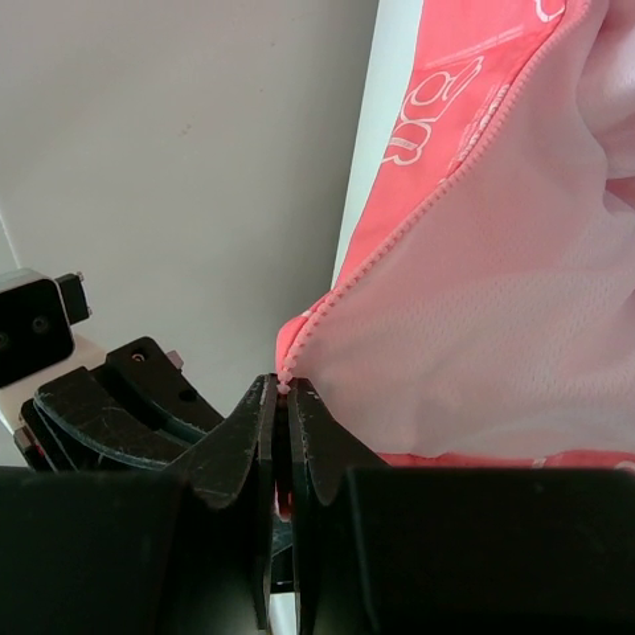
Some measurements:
the pink fabric located at (515, 314) L-R distance from jaws (m; count right as positive) = +0.073
tool tip to the zipper teeth located at (285, 373) (m) = 0.012
the pink fabric located at (515, 314) along-axis offset from fingertips (m) = 0.026
